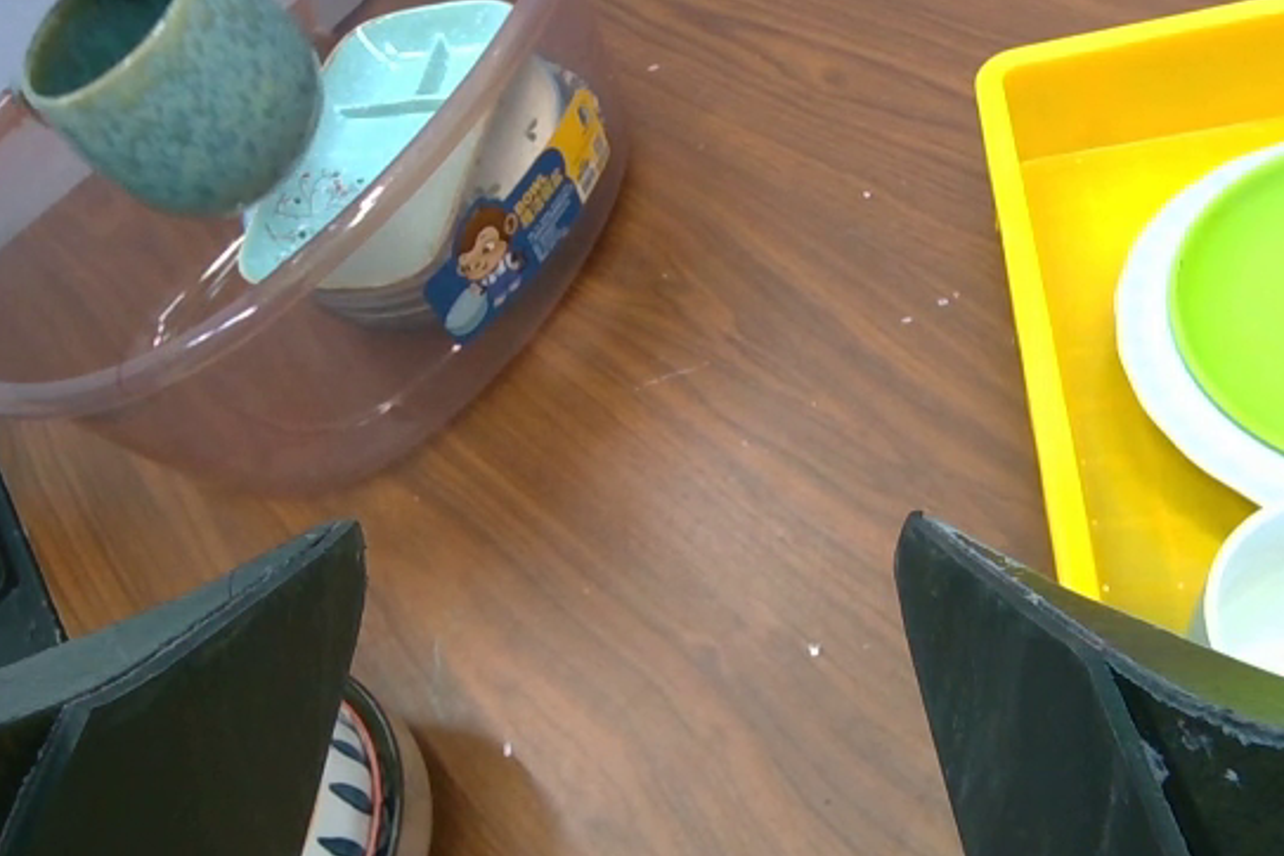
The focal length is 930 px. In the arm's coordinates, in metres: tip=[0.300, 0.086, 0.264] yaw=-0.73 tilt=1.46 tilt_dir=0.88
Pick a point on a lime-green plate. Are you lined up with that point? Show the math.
Lime-green plate: at (1270, 282)
Spot straight below the gripper: (850, 818)
Error right in the image: about 0.190 m
Error up in the image: about 0.175 m
Image right, in the arm's axes = (cos(yaw), sin(yaw)) = (cos(-0.73), sin(-0.73)) = (0.745, -0.667)
Image up, in the arm's axes = (-sin(yaw), cos(yaw)) = (0.667, 0.745)
Move = error right * image right + error up * image up = 0.190 * (0.745, -0.667) + 0.175 * (0.667, 0.745) = (0.258, 0.004) m
New position = tip + move = (0.300, 0.086) + (0.258, 0.004) = (0.558, 0.090) m
Length of the move = sqrt(0.258^2 + 0.004^2) = 0.258 m
Lined up (within 0.02 m)? 0.258 >= 0.02, so no
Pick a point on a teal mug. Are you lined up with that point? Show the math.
Teal mug: at (183, 86)
Spot straight below the gripper: (850, 818)
Error right in the image: about -0.193 m
Error up in the image: about 0.234 m
Image right, in the arm's axes = (cos(yaw), sin(yaw)) = (cos(-0.73), sin(-0.73)) = (0.745, -0.667)
Image up, in the arm's axes = (-sin(yaw), cos(yaw)) = (0.667, 0.745)
Move = error right * image right + error up * image up = -0.193 * (0.745, -0.667) + 0.234 * (0.667, 0.745) = (0.012, 0.303) m
New position = tip + move = (0.300, 0.086) + (0.012, 0.303) = (0.312, 0.389) m
Length of the move = sqrt(0.012^2 + 0.303^2) = 0.303 m
Lined up (within 0.02 m)? 0.303 >= 0.02, so no
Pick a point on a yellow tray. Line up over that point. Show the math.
Yellow tray: at (1103, 121)
Spot straight below the gripper: (850, 818)
Error right in the image: about 0.159 m
Error up in the image: about 0.294 m
Image right, in the arm's axes = (cos(yaw), sin(yaw)) = (cos(-0.73), sin(-0.73)) = (0.745, -0.667)
Image up, in the arm's axes = (-sin(yaw), cos(yaw)) = (0.667, 0.745)
Move = error right * image right + error up * image up = 0.159 * (0.745, -0.667) + 0.294 * (0.667, 0.745) = (0.315, 0.113) m
New position = tip + move = (0.300, 0.086) + (0.315, 0.113) = (0.615, 0.199) m
Length of the move = sqrt(0.315^2 + 0.113^2) = 0.335 m
Lined up before moving (within 0.02 m)? 0.335 >= 0.02, so no
